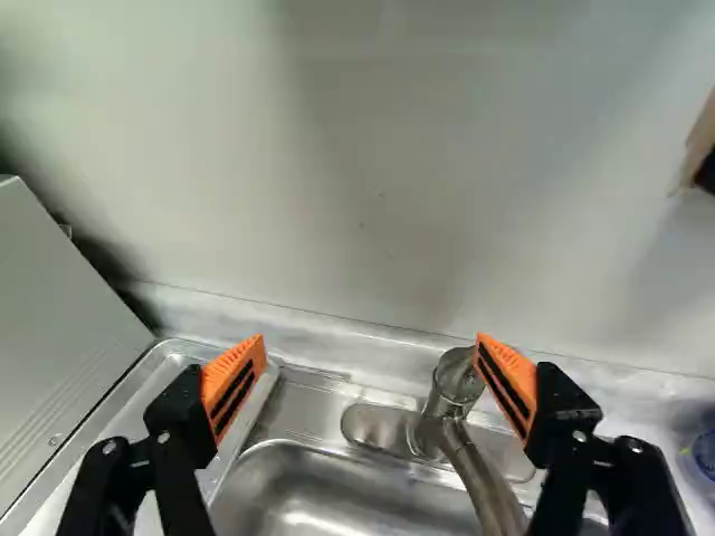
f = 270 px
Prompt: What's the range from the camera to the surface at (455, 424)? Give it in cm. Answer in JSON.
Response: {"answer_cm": 24.7}

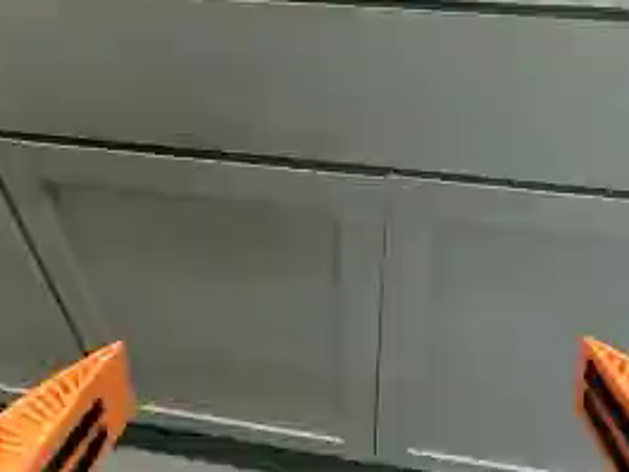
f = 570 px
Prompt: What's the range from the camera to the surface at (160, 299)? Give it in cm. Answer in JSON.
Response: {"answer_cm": 68.2}

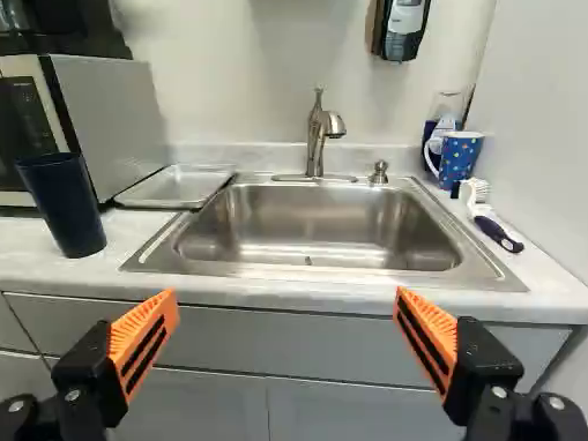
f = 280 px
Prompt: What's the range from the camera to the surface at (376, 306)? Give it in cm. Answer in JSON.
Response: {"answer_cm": 37.1}

